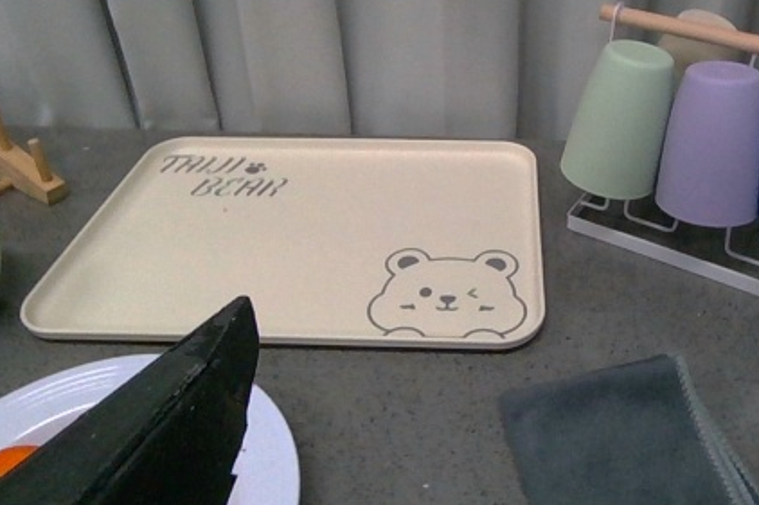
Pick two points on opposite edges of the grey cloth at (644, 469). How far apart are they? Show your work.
Real size: about 12.1 cm
Edge pixels: (527, 499), (730, 448)
Size in pixels = sqrt((730 - 527)^2 + (499 - 448)^2) = 209 px
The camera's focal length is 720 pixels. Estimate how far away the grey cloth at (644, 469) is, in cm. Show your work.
Distance = focal length * real size / size in pixels = 720 * 12.1 / 209 = 41.7 cm
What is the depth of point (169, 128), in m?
0.767
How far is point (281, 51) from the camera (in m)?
0.697
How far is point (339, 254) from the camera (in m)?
0.582
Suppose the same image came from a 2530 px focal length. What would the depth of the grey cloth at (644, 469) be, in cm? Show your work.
Distance = focal length * real size / size in pixels = 2530 * 12.1 / 209 = 146.5 cm
